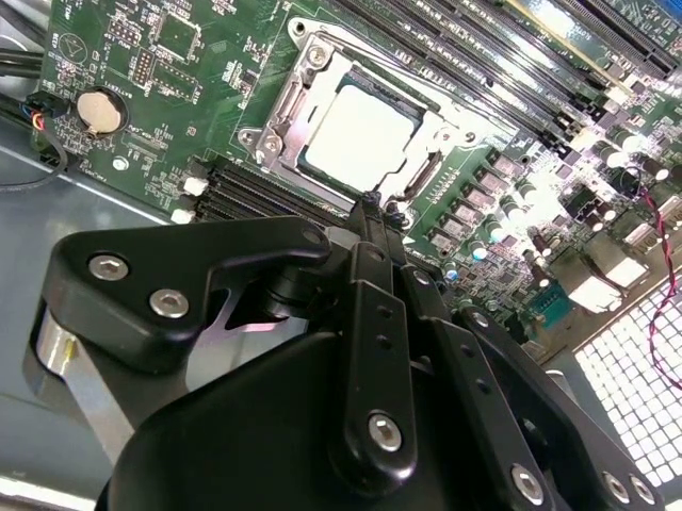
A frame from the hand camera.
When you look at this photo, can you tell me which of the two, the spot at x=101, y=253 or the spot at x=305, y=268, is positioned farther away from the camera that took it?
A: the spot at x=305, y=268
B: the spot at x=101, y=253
A

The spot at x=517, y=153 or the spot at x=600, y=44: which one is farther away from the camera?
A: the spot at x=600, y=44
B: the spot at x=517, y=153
B

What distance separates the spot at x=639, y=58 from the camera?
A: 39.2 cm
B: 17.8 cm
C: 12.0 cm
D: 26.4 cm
B

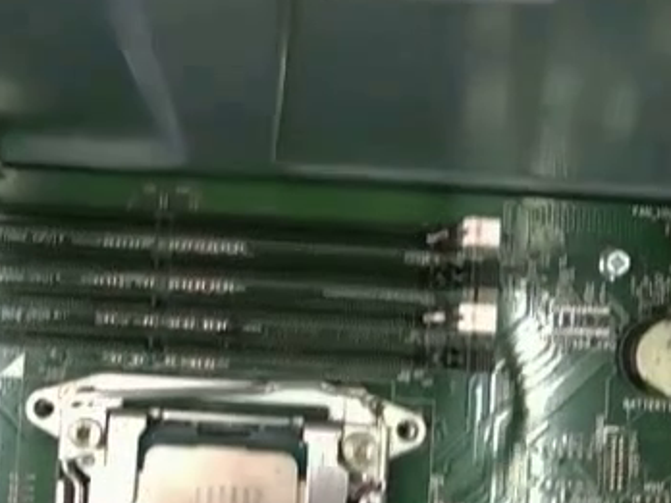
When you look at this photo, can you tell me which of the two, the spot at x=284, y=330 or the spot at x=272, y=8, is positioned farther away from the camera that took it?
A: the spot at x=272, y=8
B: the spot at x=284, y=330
B

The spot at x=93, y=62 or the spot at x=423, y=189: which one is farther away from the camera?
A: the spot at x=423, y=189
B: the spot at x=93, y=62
A

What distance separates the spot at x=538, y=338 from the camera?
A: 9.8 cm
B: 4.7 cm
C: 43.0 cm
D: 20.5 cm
D

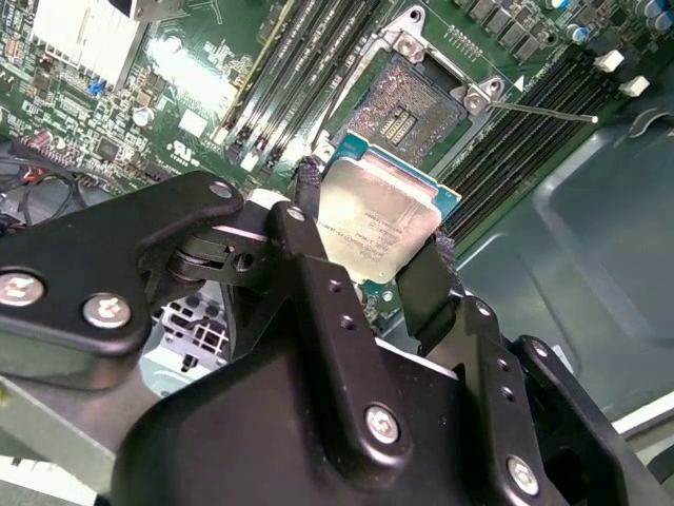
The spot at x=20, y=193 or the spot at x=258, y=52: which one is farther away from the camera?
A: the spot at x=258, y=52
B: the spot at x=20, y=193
B

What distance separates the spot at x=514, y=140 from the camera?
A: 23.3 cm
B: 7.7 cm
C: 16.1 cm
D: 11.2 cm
A

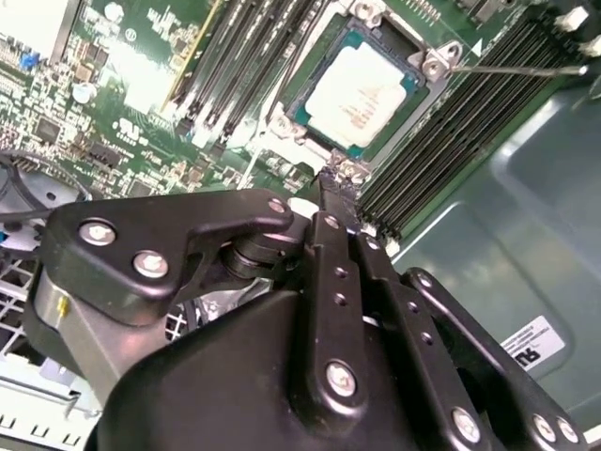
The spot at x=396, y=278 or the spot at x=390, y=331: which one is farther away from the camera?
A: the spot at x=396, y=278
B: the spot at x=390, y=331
A

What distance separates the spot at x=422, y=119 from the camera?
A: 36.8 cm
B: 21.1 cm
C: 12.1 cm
B

